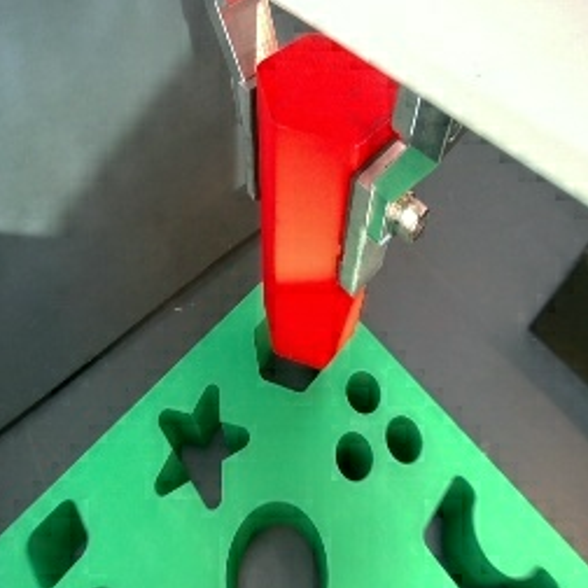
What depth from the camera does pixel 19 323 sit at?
0.260 meters

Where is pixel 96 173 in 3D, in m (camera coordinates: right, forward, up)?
(-0.152, 0.278, 0.070)

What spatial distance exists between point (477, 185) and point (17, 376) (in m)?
0.442

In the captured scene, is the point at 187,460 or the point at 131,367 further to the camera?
the point at 131,367

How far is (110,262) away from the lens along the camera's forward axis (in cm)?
28.7

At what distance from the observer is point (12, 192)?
25.2 cm

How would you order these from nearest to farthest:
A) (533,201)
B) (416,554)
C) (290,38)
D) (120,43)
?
(416,554) → (120,43) → (290,38) → (533,201)

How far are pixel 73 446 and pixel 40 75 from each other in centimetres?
20.2

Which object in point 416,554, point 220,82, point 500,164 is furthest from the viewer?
point 500,164

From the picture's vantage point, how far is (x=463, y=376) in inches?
11.56

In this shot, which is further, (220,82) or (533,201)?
(533,201)

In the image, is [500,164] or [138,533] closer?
[138,533]

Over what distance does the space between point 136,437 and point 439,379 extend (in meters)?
0.225

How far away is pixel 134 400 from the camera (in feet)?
0.911

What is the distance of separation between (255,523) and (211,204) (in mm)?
203

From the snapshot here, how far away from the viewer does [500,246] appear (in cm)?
35.7

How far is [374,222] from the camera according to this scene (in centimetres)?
12.1

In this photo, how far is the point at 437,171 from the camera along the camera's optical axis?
40.4 cm

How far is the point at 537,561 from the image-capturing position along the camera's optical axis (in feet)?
0.630

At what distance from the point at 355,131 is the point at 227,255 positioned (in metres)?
0.237

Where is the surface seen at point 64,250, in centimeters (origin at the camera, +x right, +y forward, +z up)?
(-17.3, 27.0, 2.4)

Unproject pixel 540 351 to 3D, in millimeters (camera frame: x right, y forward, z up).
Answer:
(205, 306, -36)

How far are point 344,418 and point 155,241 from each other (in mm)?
190
